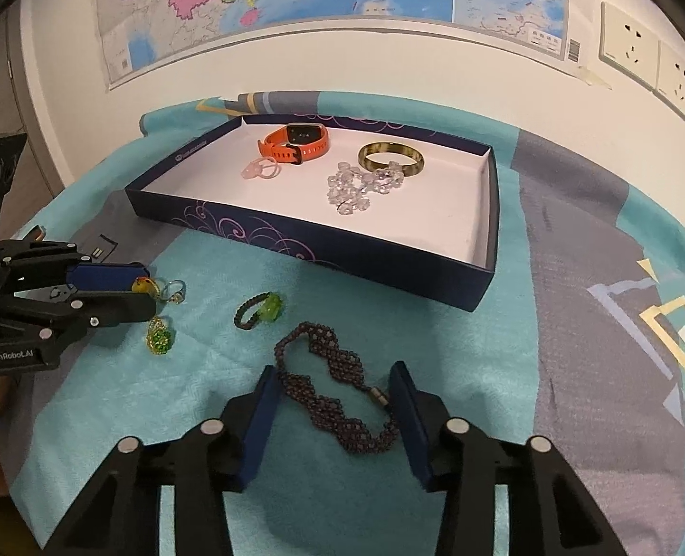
Query: How far off is the surface at (432, 494) from whoever took this picture?
Result: Approx. 87 mm
Query: what is distance of the surface at (260, 131) to the camera
Result: Approx. 323 mm
Query: Which has the lower depth value, the surface at (335, 546) or the surface at (213, 179)?
Result: The surface at (335, 546)
